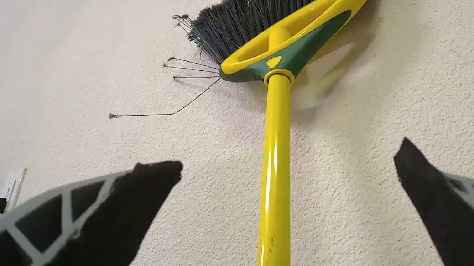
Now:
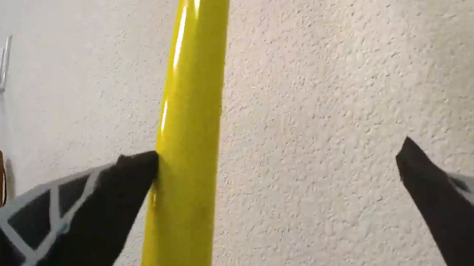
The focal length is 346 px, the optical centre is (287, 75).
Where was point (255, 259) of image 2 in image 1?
out of view
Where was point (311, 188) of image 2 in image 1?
out of view
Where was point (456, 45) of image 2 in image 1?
out of view
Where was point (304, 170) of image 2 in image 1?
out of view
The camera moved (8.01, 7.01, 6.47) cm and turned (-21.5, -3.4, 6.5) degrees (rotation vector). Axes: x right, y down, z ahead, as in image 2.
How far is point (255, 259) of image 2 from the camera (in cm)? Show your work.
Match in image 1: out of view, so can't triangulate
Depth by eye ≈ 25.3 cm
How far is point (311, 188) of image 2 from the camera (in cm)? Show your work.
Match in image 1: out of view, so can't triangulate
Depth by eye ≈ 24.2 cm
